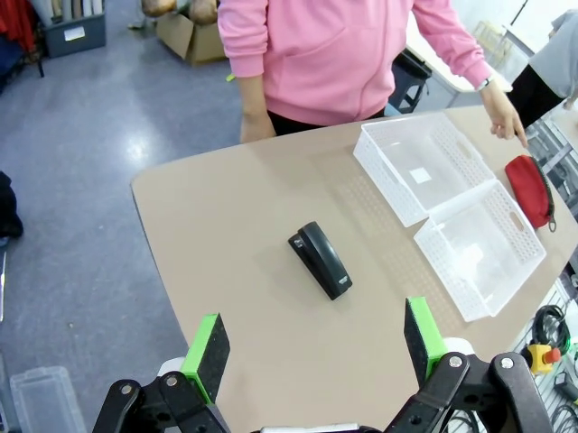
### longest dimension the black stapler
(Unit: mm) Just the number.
111

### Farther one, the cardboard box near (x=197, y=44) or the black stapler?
cardboard box

